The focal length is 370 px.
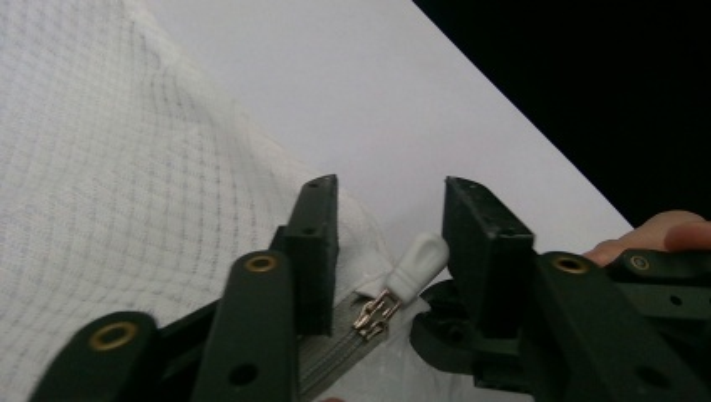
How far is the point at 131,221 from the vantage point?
145mm

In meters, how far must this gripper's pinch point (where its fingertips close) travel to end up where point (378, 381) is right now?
0.081

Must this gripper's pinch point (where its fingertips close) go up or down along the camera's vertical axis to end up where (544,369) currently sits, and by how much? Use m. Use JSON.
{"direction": "down", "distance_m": 0.024}

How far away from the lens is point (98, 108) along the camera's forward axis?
162 millimetres

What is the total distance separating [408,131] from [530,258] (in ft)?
0.588

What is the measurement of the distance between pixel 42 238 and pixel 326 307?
0.119 meters

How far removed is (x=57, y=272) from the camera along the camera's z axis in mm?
127

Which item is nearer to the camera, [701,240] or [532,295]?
[532,295]

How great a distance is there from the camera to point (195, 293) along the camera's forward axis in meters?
0.141

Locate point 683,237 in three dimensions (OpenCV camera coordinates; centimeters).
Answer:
(10.3, 1.1, 11.3)

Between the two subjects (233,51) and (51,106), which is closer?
(51,106)

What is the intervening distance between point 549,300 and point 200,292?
0.410 ft

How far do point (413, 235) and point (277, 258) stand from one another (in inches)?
5.48

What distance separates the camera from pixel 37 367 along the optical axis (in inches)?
4.19

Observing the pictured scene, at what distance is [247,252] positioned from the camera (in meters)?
0.158

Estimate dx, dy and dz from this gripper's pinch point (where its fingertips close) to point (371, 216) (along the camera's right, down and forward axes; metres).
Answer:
(-0.001, 0.001, 0.083)

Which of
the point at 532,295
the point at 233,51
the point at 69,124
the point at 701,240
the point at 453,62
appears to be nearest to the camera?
the point at 532,295

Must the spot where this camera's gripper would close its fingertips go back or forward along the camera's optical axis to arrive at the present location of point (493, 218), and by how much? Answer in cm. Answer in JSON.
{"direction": "back", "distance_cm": 3.4}

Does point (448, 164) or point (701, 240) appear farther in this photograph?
point (448, 164)

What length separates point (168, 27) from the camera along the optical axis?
0.660 feet

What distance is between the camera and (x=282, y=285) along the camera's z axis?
0.064 m

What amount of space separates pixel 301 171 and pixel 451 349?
118 millimetres

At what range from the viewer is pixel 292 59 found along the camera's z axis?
0.230 m

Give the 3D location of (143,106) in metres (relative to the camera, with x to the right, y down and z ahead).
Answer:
(-0.101, -0.045, 0.172)

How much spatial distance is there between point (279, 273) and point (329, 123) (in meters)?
0.161

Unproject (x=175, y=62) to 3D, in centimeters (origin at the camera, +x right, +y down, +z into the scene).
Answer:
(-9.5, -7.3, 19.1)

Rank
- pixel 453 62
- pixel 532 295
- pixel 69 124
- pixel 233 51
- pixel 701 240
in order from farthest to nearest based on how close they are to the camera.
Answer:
pixel 453 62, pixel 233 51, pixel 69 124, pixel 701 240, pixel 532 295
